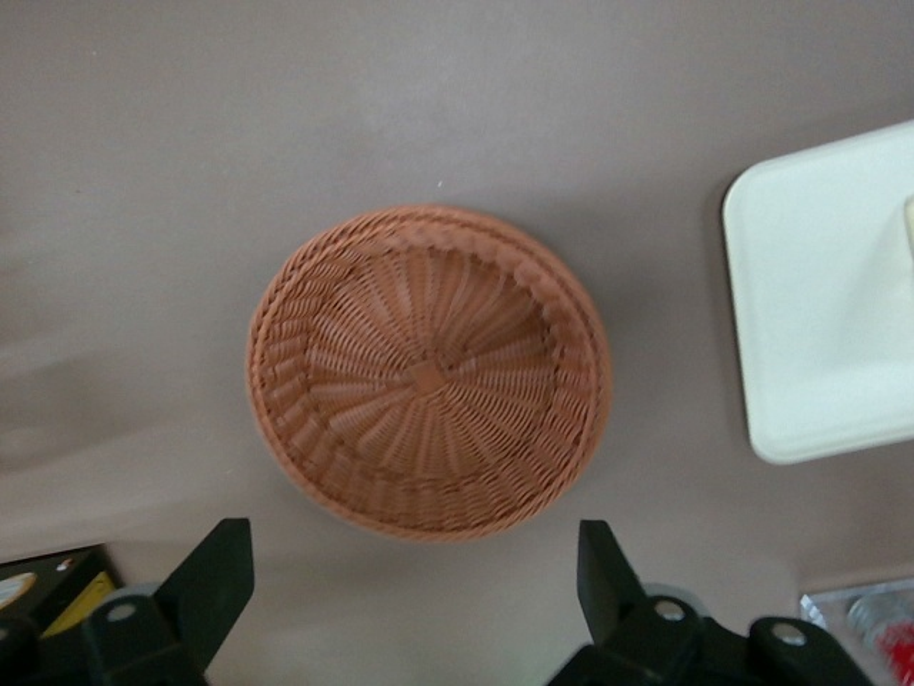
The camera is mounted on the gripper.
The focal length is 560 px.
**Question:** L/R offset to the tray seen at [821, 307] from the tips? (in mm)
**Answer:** Probably 318 millimeters to the right.

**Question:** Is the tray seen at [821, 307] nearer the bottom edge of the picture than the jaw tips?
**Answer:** No.

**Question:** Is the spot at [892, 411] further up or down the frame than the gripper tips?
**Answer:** The spot at [892, 411] is further up in the frame.

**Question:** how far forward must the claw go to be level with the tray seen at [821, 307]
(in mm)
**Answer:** I'd say 308 millimeters.

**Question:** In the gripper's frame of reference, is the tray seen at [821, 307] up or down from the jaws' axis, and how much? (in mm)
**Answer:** Move 37 millimeters up.

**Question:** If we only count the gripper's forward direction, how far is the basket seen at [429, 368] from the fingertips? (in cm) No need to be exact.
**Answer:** The basket seen at [429, 368] is 32 centimeters ahead.

